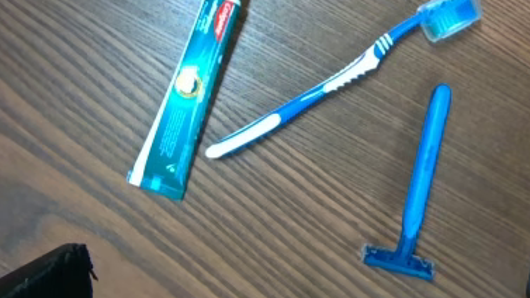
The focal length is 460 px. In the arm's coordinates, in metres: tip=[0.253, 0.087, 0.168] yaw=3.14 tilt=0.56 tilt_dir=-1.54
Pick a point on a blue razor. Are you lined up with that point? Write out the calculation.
Blue razor: pixel (398, 260)
Going straight down, the gripper lands at: (317, 192)
Gap right in the image ~ 0.047 m
Gap up in the image ~ -0.038 m
Image right, in the arm's axes = (cos(yaw), sin(yaw)) = (cos(3.14), sin(3.14)) = (-1.000, 0.002)
Image up, in the arm's axes = (-sin(yaw), cos(yaw)) = (-0.002, -1.000)
Move = gap right * image right + gap up * image up = 0.047 * (-1.000, 0.002) + (-0.038) * (-0.002, -1.000) = (-0.047, 0.038) m
New position = tip + move = (0.253, 0.087) + (-0.047, 0.038) = (0.206, 0.125) m
Length of the move = sqrt((-0.047)**2 + 0.038**2) = 0.060 m
Lined up (within 0.02 m)? 0.060 >= 0.02, so no
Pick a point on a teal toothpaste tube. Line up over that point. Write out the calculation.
Teal toothpaste tube: pixel (158, 175)
Going straight down, the gripper lands at: (317, 192)
Gap right in the image ~ -0.095 m
Gap up in the image ~ 0.010 m
Image right, in the arm's axes = (cos(yaw), sin(yaw)) = (cos(3.14), sin(3.14)) = (-1.000, 0.002)
Image up, in the arm's axes = (-sin(yaw), cos(yaw)) = (-0.002, -1.000)
Move = gap right * image right + gap up * image up = -0.095 * (-1.000, 0.002) + 0.010 * (-0.002, -1.000) = (0.095, -0.010) m
New position = tip + move = (0.253, 0.087) + (0.095, -0.010) = (0.348, 0.077) m
Length of the move = sqrt(0.095**2 + (-0.010)**2) = 0.096 m
Lined up already (within 0.02 m)? 0.096 >= 0.02, so no
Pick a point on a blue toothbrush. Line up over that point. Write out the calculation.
Blue toothbrush: pixel (447, 14)
Going straight down, the gripper lands at: (317, 192)
Gap right in the image ~ 0.077 m
Gap up in the image ~ 0.106 m
Image right, in the arm's axes = (cos(yaw), sin(yaw)) = (cos(3.14), sin(3.14)) = (-1.000, 0.002)
Image up, in the arm's axes = (-sin(yaw), cos(yaw)) = (-0.002, -1.000)
Move = gap right * image right + gap up * image up = 0.077 * (-1.000, 0.002) + 0.106 * (-0.002, -1.000) = (-0.077, -0.106) m
New position = tip + move = (0.253, 0.087) + (-0.077, -0.106) = (0.176, -0.019) m
Length of the move = sqrt((-0.077)**2 + (-0.106)**2) = 0.131 m
Lined up already (within 0.02 m)? 0.131 >= 0.02, so no
